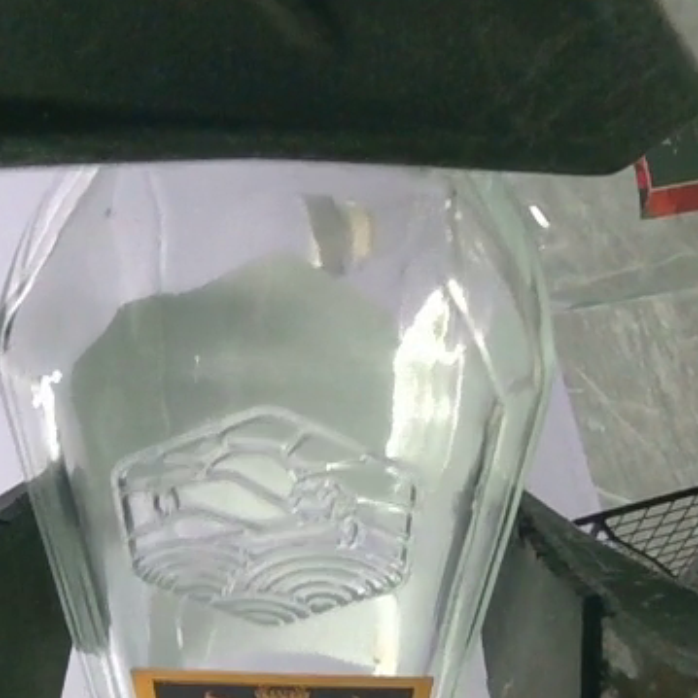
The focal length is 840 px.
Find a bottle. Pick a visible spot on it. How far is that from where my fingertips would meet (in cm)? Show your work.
Where the fingertips would meet: at (282, 479), depth ≈ 14.9 cm
Bottle: at (275, 347), depth ≈ 9.4 cm
Ahead = object depth − fingertip depth = 9.4 − 14.9 = -5.5 cm
Right of the fingertips ≈ 0.1 cm
Down from the fingertips ≈ -2.1 cm
Straight-line distance = √(ahead² + right² + down²) = √((-5.5)² + 0.1² + (-2.1)²) = 5.9 cm
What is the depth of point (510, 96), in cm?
7.8
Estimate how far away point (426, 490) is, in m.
0.101
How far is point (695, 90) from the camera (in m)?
0.082
